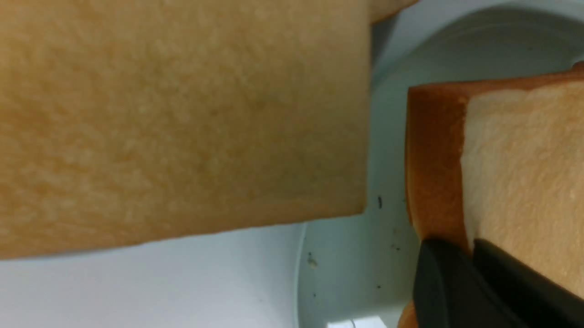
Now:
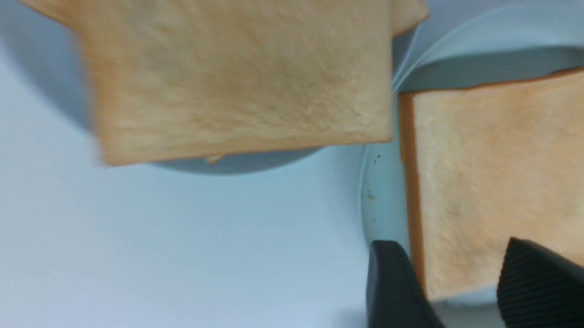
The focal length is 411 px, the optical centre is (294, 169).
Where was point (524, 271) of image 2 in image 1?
on the gripper
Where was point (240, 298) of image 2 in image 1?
out of view
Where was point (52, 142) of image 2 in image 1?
out of view
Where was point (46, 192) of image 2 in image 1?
out of view
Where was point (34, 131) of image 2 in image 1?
out of view
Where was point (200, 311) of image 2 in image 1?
out of view
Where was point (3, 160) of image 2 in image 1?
out of view
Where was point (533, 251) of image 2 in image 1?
on the gripper
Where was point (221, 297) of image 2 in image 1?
out of view
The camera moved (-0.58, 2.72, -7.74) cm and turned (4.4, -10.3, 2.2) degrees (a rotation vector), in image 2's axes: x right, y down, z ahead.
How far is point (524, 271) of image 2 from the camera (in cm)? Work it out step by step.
In image 1: it moves with the camera, so can't triangulate
Depth ≈ 10.5 cm
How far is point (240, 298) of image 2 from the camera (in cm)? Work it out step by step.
In image 1: out of view, so can't triangulate
Depth ≈ 22.2 cm
